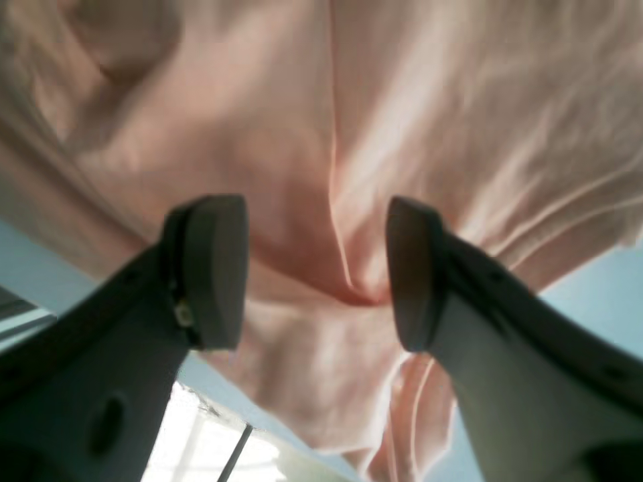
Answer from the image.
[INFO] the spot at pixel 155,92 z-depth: 0.179 meters
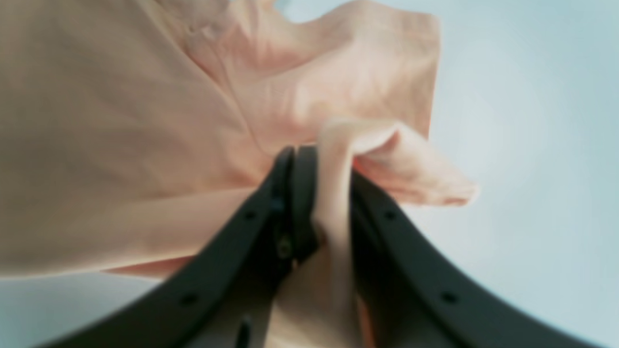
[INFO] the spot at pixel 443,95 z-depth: 0.231 meters
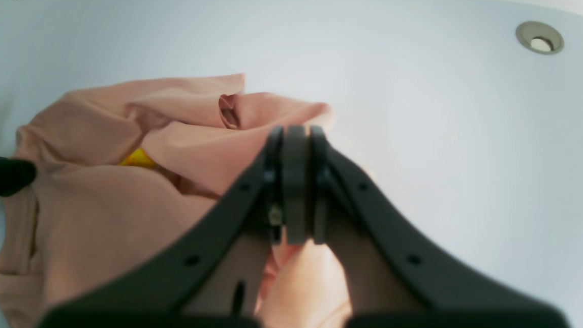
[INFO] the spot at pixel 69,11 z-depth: 0.475 meters
